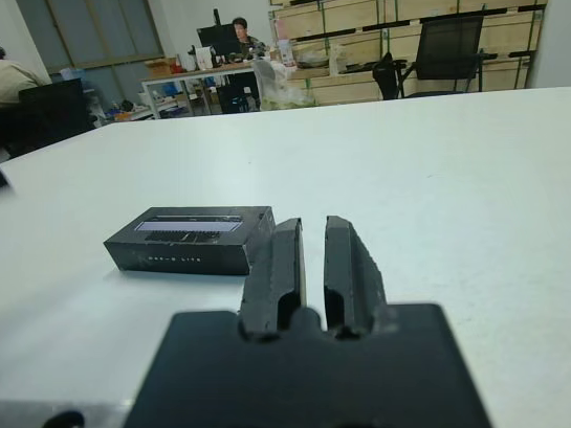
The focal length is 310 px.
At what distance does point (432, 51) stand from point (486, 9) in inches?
22.88

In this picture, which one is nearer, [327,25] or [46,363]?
[46,363]

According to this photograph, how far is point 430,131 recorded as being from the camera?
438mm

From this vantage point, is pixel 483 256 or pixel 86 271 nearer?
pixel 483 256

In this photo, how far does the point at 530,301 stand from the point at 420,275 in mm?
57

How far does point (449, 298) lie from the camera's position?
0.162 m

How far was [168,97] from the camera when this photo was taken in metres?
4.247

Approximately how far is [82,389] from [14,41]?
4.881m

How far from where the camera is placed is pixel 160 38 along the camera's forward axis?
501.4cm

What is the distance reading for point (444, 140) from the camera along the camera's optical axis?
1.294ft

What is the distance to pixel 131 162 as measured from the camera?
55.2 centimetres

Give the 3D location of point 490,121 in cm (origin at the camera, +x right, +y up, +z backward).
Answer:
(29.2, 13.2, -42.8)

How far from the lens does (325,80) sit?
109.24 inches

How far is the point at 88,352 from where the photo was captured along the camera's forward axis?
7.02 inches

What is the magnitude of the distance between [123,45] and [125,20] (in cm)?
35.0

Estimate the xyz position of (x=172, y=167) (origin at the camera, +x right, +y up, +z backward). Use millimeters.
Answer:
(-165, 67, -481)

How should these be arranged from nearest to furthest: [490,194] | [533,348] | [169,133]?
[533,348] < [490,194] < [169,133]

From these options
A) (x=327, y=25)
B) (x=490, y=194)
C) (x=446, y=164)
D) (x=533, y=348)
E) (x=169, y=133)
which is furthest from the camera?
(x=327, y=25)

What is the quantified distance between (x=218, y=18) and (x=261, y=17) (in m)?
0.661

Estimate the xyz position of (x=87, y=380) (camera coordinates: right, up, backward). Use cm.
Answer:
(-10.0, -8.5, -16.0)

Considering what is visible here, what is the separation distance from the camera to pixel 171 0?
14.976 feet

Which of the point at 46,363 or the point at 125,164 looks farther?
the point at 125,164

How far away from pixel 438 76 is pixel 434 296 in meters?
2.474
